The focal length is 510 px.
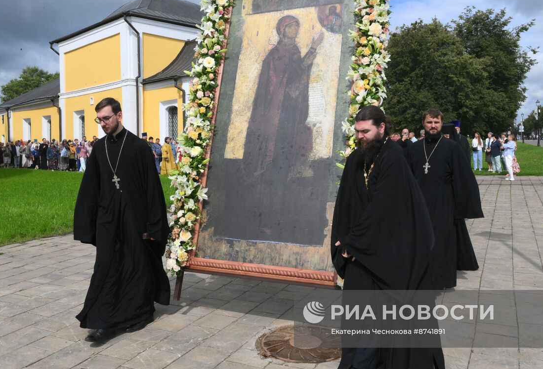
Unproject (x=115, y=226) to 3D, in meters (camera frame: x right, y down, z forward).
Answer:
(-1.44, 0.39, 4.80)

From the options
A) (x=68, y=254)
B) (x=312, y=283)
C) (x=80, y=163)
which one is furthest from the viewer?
(x=80, y=163)

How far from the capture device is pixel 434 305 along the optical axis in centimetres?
366

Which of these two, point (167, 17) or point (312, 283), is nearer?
point (312, 283)

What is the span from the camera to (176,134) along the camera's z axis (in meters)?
31.3

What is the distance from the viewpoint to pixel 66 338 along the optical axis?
470 cm

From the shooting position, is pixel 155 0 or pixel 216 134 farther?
pixel 155 0

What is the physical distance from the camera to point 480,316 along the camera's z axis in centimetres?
497

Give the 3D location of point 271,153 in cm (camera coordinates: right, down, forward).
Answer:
(0, -30, 500)

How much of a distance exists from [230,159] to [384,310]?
2.33m

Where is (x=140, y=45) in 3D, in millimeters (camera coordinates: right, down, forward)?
(-8240, -8787, 32077)

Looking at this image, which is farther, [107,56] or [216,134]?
[107,56]

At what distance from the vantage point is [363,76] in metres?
4.52

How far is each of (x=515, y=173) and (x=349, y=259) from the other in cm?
2133

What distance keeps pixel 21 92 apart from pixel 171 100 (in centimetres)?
5687

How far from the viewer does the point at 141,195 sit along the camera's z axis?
4.96 metres

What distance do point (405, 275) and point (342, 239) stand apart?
502 mm

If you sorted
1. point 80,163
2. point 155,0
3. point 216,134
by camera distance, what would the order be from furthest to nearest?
point 155,0 > point 80,163 > point 216,134

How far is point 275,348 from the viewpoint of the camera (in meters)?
4.31

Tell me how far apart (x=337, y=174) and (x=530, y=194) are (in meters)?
12.9

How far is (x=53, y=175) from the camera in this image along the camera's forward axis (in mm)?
23847

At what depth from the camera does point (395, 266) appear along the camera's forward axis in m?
3.51

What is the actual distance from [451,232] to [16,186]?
16.9 meters
